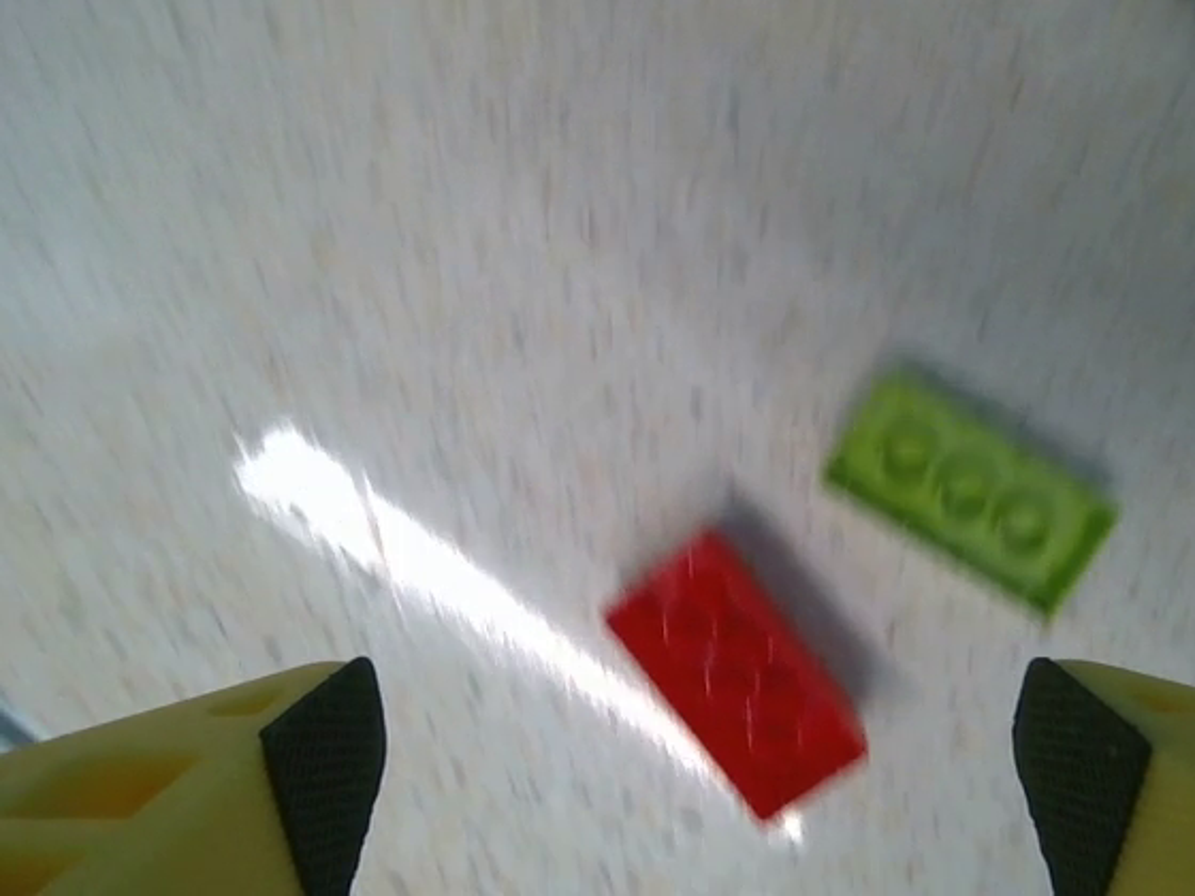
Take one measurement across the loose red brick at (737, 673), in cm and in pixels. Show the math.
Actual size ≈ 6.3 cm
Edges: (655, 566), (822, 782)
Apparent size = √((822 − 655)² + (782 − 566)²) = 273 px
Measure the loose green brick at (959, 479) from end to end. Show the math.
Actual size ≈ 6.4 cm
Edges: (853, 413), (1090, 561)
Apparent size = √((1090 − 853)² + (561 − 413)²) = 279 px
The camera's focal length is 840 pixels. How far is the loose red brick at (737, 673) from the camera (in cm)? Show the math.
Distance from the camera = focal length × actual size / apparent size = 840 × 6.3 / 273 = 19.4 cm
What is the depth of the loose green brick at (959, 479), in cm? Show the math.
Distance from the camera = focal length × actual size / apparent size = 840 × 6.4 / 279 = 19.3 cm
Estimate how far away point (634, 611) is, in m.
0.197
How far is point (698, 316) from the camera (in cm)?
21.3
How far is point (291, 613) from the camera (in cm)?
23.0
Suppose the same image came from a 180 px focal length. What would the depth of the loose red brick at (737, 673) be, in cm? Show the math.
Distance from the camera = focal length × actual size / apparent size = 180 × 6.3 / 273 = 4.2 cm
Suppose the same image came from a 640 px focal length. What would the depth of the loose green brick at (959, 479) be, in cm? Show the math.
Distance from the camera = focal length × actual size / apparent size = 640 × 6.4 / 279 = 14.7 cm
